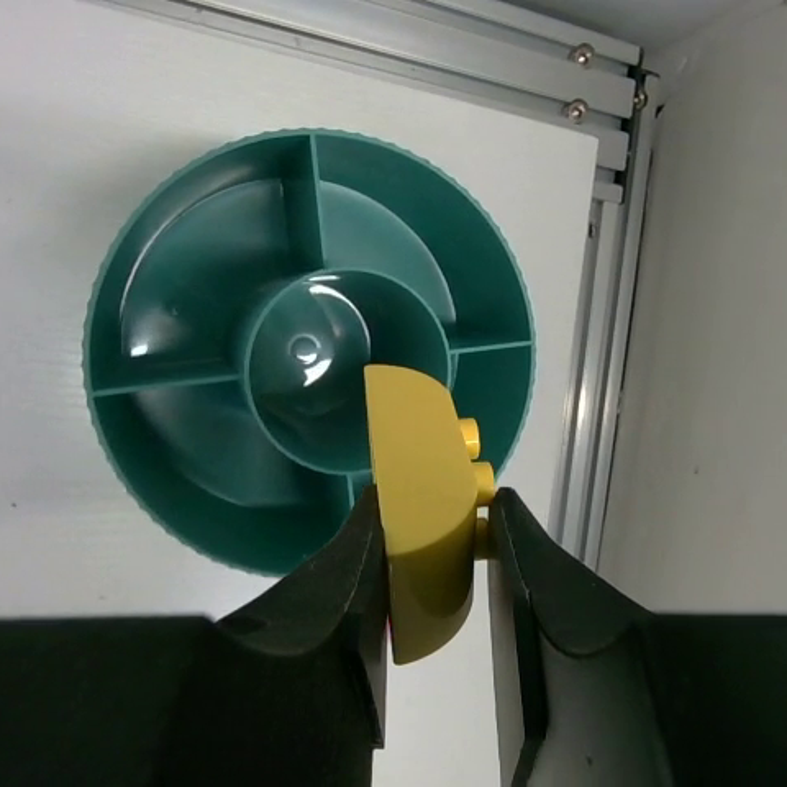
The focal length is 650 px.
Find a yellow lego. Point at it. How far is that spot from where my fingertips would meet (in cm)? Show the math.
Where the fingertips would meet: pixel (440, 495), depth: about 14.9 cm
Yellow lego: pixel (409, 443), depth: about 13.3 cm
Forward = object depth - fingertip depth = 13.3 - 14.9 = -1.6 cm
Right of the fingertips: about -0.6 cm
Down from the fingertips: about -1.3 cm
Distance = sqrt(forward^2 + right^2 + down^2) = sqrt((-1.6)^2 + (-0.6)^2 + (-1.3)^2) = 2.1 cm
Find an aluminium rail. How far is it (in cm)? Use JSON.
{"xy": [605, 345], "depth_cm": 38.3}
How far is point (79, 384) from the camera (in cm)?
26.7
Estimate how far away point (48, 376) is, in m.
0.26
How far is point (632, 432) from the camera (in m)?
0.39
